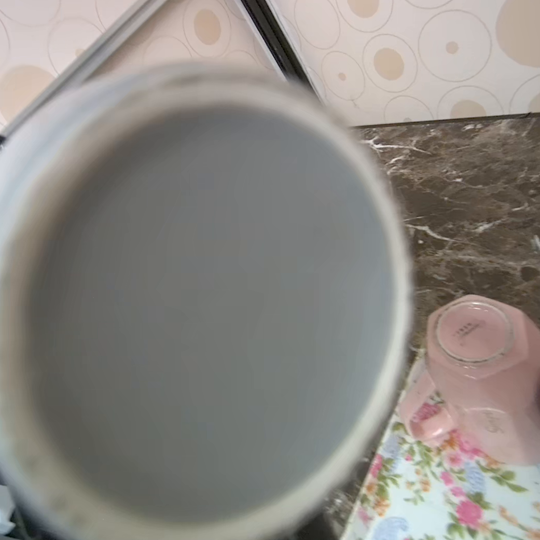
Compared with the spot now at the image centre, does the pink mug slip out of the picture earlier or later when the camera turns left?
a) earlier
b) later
a)
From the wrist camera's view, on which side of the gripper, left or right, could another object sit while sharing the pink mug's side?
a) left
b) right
b)
